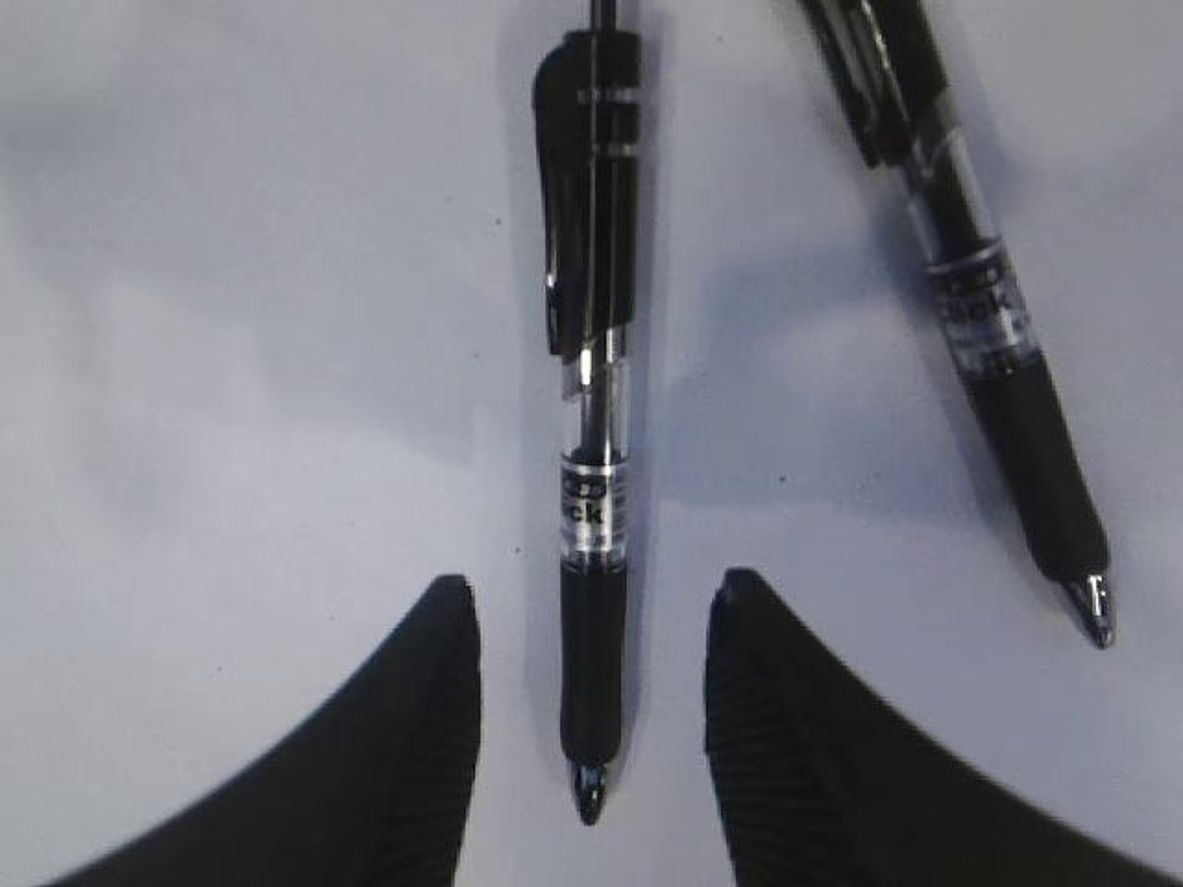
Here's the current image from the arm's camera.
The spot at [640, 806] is 0.0 centimetres above the table.
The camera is 14.9 centimetres above the table.
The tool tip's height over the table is 4.1 centimetres.
